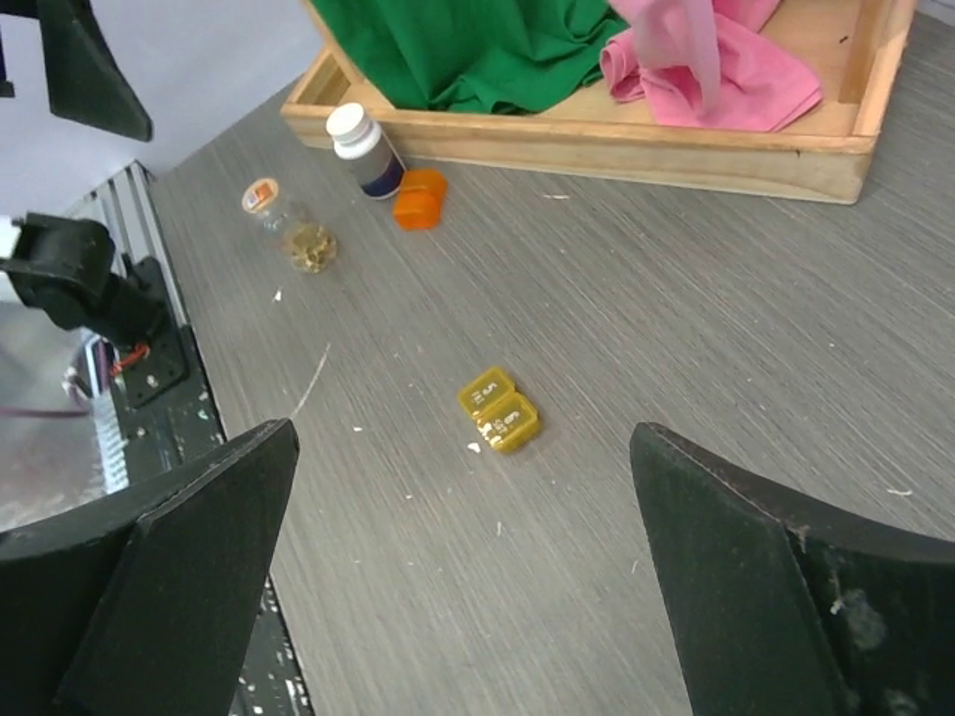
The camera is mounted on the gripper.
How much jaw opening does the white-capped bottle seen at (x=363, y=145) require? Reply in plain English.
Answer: The width of the white-capped bottle seen at (x=363, y=145) is 4.4 cm.
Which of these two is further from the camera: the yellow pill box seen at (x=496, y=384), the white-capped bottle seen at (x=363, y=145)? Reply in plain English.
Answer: Given the yellow pill box seen at (x=496, y=384) and the white-capped bottle seen at (x=363, y=145), the farther one from the lens is the white-capped bottle.
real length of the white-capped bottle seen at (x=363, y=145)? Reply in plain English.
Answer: Measured end to end, the white-capped bottle seen at (x=363, y=145) is approximately 9.3 cm.
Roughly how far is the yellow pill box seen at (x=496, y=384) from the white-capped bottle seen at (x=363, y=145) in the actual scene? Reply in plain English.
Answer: The distance separating the yellow pill box seen at (x=496, y=384) and the white-capped bottle seen at (x=363, y=145) is roughly 27.1 cm.
